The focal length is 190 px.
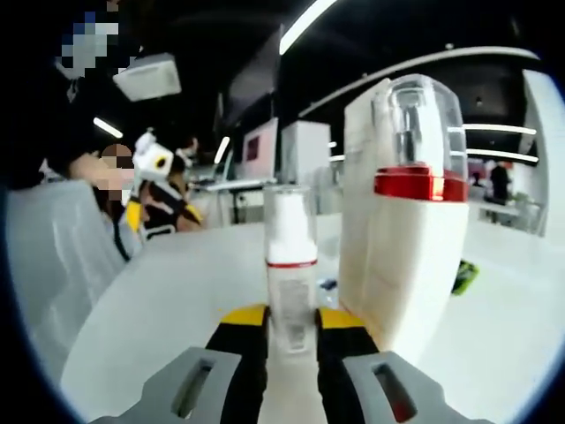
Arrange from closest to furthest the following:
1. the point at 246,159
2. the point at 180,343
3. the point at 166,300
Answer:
the point at 180,343
the point at 166,300
the point at 246,159

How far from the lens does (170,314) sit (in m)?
0.147

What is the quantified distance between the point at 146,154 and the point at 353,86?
11.710 ft

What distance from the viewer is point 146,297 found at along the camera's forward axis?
0.166 metres

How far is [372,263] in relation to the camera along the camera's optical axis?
0.078 m

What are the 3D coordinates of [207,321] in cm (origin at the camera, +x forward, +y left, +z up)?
(14.9, 8.3, -9.6)

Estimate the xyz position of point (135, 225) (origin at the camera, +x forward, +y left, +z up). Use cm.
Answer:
(18.8, 21.7, -0.6)

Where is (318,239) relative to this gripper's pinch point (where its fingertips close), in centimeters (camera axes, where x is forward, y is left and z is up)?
(27.8, -4.1, 1.6)

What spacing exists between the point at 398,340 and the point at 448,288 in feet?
0.105

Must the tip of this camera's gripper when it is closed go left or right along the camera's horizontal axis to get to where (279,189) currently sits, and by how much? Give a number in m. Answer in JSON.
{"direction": "left", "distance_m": 0.018}

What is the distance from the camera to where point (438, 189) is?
0.052 m

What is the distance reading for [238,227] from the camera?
538 millimetres

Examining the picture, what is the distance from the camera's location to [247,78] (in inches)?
26.80

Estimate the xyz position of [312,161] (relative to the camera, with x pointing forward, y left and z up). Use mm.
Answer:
(4452, -445, 1491)

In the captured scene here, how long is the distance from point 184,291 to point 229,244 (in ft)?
0.637

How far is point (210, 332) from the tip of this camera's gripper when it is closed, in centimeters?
9.7

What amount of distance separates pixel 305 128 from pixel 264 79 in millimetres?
4359

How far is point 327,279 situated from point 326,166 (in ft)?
15.122

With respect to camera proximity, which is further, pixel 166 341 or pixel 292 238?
pixel 166 341

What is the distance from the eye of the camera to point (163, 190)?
1.008 ft

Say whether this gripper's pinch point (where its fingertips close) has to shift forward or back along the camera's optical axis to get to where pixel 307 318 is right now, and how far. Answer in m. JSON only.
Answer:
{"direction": "back", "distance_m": 0.031}

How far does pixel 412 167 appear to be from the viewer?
2.32 inches

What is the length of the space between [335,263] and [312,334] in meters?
0.190

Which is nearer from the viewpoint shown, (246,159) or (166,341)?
(166,341)

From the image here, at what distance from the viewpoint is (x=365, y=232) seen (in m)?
0.103

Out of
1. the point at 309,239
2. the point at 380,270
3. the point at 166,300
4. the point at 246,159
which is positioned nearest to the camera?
the point at 380,270

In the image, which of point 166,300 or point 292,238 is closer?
point 292,238
